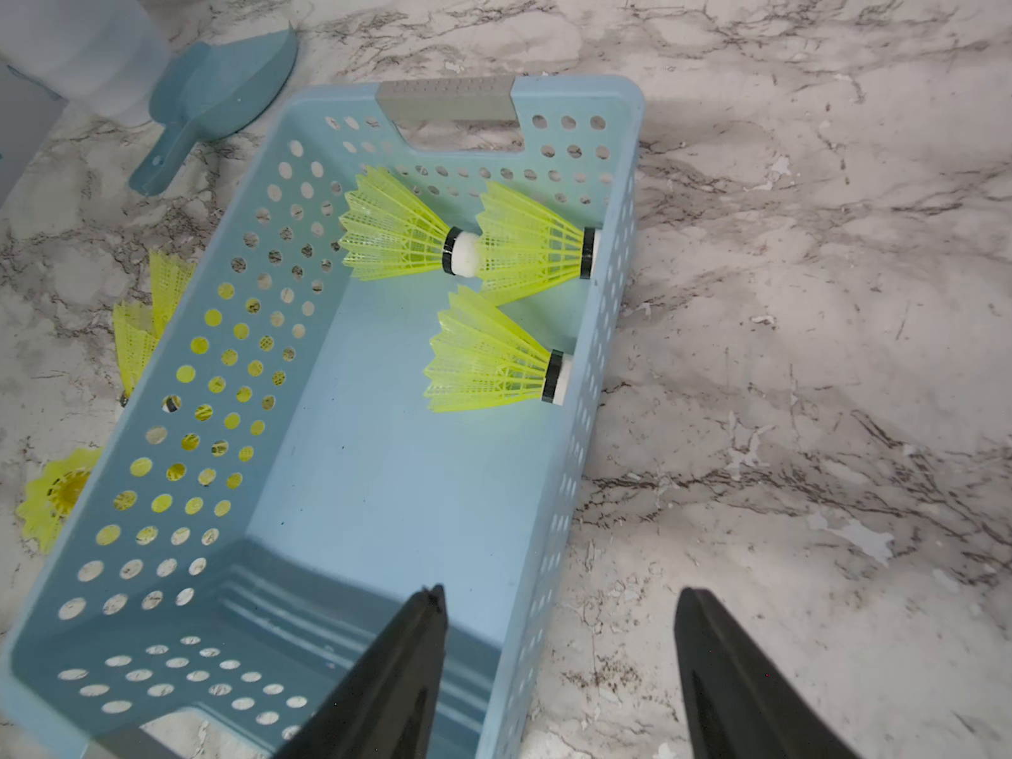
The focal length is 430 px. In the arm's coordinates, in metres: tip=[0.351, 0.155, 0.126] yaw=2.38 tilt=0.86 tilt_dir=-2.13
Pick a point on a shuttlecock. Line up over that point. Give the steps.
Shuttlecock: pixel (492, 367)
Where the gripper would land: (606, 586)
Offset right in the picture: about -0.045 m
Offset up in the picture: about 0.091 m
Picture right, in the arm's axes = (cos(yaw), sin(yaw)) = (cos(2.38), sin(2.38)) = (-0.724, 0.690)
Picture up, in the arm's axes = (-sin(yaw), cos(yaw)) = (-0.690, -0.724)
Move = offset right * picture right + offset up * picture up = -0.045 * (-0.724, 0.690) + 0.091 * (-0.690, -0.724) = (-0.030, -0.097) m
New position = tip + move = (0.351, 0.155) + (-0.030, -0.097) = (0.321, 0.058) m
Distance to move = sqrt((-0.030)^2 + (-0.097)^2) = 0.102 m
Lined up already (within 0.02 m)? 0.102 >= 0.02, so no
